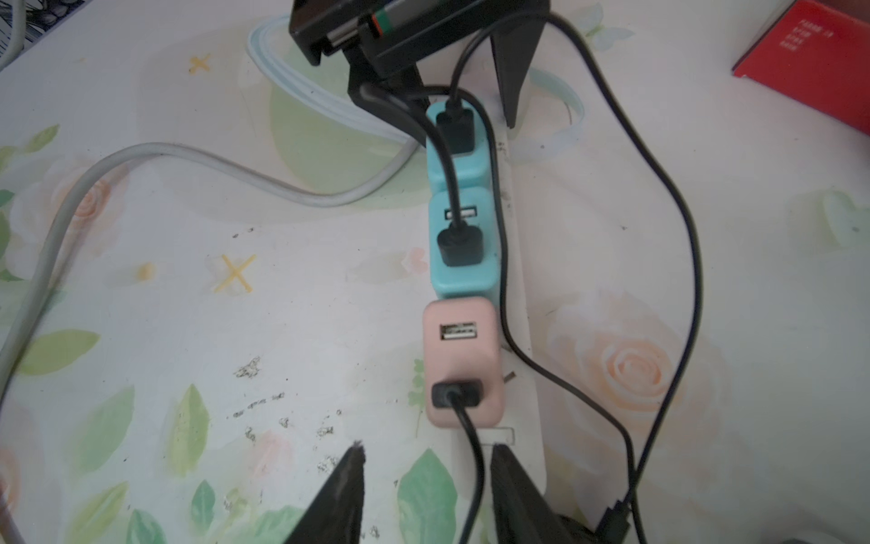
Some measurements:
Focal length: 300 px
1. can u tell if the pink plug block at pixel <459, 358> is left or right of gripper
right
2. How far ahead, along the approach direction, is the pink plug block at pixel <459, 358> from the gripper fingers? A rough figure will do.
2 centimeters
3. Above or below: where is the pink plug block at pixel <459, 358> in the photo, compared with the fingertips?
above
